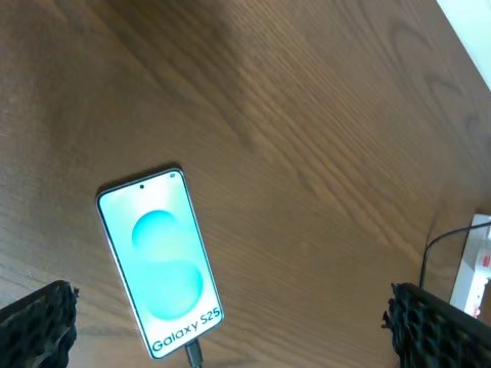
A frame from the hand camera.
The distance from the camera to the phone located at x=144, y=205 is 25.4 cm.
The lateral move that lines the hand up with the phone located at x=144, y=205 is 6.5 cm left.
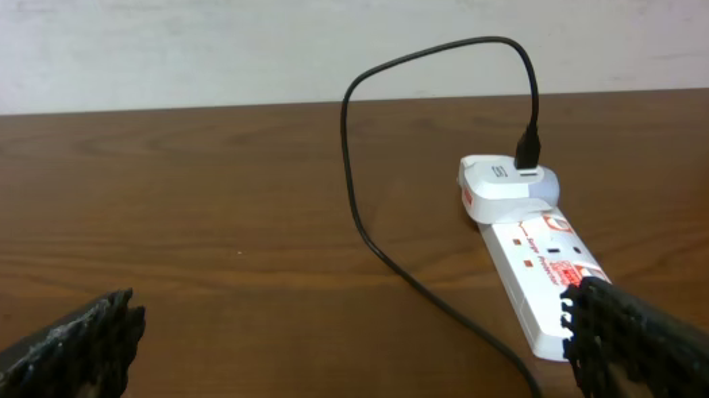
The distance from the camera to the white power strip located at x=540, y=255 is 29.7 cm.
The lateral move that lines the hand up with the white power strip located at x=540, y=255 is 13.5 cm right.
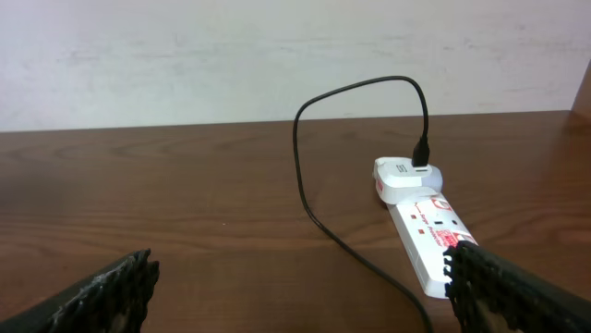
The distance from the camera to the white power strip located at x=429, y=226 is 29.7 cm.
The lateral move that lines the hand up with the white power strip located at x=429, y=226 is 13.5 cm right.
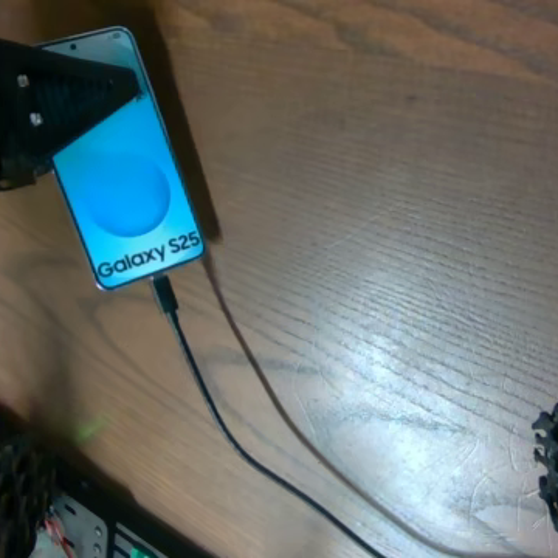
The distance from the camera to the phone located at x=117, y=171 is 29.2 cm.
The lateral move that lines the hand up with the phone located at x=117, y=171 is 9.2 cm left.
